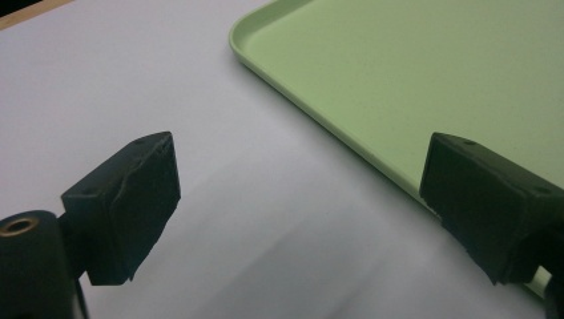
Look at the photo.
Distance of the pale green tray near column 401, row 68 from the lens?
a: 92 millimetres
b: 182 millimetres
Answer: b: 182 millimetres
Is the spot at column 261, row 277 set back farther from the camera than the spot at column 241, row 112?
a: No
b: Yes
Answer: a: No
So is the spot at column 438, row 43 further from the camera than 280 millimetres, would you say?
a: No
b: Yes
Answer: a: No
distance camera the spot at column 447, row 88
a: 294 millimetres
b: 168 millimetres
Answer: b: 168 millimetres
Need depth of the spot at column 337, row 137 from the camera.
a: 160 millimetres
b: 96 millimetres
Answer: a: 160 millimetres
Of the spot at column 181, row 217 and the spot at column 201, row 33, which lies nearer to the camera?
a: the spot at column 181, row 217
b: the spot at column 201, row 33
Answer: a: the spot at column 181, row 217
